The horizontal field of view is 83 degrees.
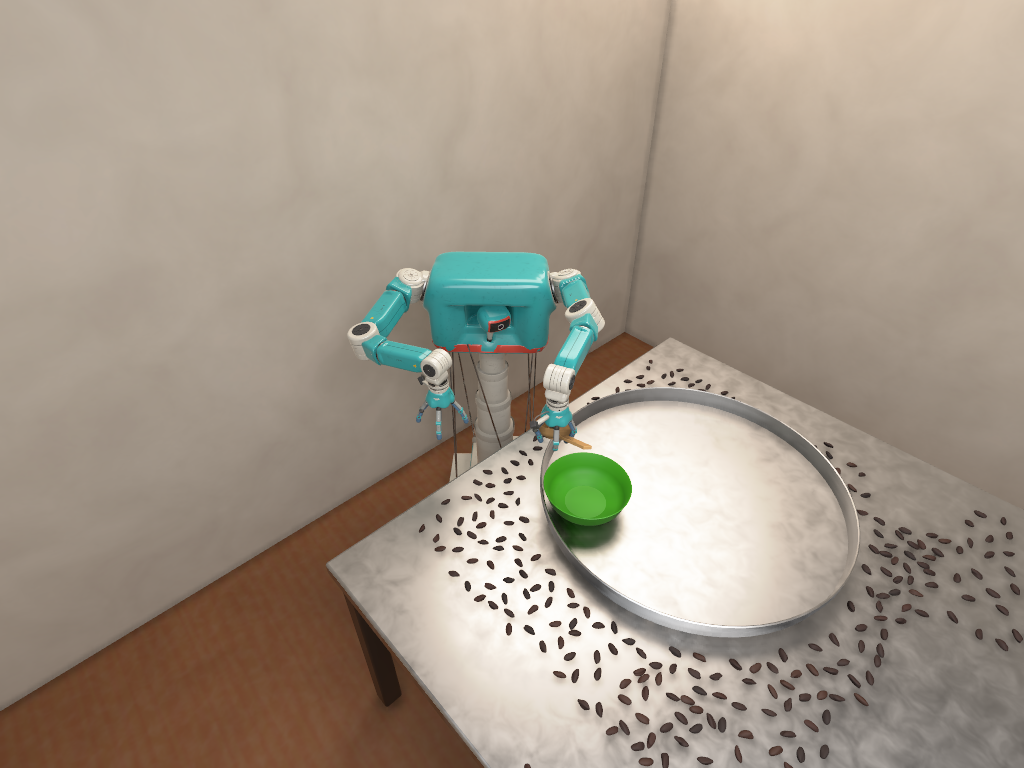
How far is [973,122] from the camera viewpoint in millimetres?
2152

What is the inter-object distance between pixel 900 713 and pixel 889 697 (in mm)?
35

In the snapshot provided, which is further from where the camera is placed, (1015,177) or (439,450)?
(439,450)

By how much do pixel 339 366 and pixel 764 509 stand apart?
167.4cm

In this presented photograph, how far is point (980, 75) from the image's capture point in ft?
6.833

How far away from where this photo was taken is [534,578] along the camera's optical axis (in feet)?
5.183

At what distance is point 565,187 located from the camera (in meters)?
2.862

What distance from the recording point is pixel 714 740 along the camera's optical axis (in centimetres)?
126.9

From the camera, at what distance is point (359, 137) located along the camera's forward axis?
2010 mm

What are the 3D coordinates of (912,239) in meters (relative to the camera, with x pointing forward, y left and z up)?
(2.460, -1.691, 0.610)

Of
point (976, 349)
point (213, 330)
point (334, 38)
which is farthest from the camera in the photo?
point (976, 349)

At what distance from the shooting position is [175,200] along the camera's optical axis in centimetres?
170.9

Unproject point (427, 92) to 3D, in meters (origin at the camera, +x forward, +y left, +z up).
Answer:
(2.109, 0.306, 1.055)

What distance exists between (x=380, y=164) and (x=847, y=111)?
1935 mm

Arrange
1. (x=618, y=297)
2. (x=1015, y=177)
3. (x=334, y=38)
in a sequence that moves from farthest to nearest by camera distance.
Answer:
(x=618, y=297)
(x=1015, y=177)
(x=334, y=38)

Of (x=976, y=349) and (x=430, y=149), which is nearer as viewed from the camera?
(x=430, y=149)

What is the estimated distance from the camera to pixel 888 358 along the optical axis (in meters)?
2.743

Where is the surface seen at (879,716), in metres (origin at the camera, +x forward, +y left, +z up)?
(1.306, -0.824, -0.745)

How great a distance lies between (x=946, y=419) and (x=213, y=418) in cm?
312.8

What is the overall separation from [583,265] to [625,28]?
1141 millimetres

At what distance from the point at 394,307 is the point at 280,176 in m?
0.563

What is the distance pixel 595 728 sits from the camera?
4.226ft
